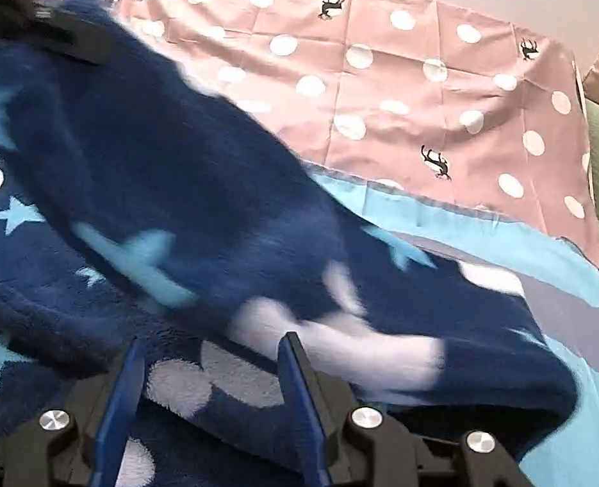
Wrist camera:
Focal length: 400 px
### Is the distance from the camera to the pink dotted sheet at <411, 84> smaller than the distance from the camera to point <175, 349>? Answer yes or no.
No.

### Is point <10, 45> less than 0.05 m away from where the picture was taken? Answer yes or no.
No.

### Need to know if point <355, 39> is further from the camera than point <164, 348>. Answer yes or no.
Yes.

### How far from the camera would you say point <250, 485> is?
0.136 m.

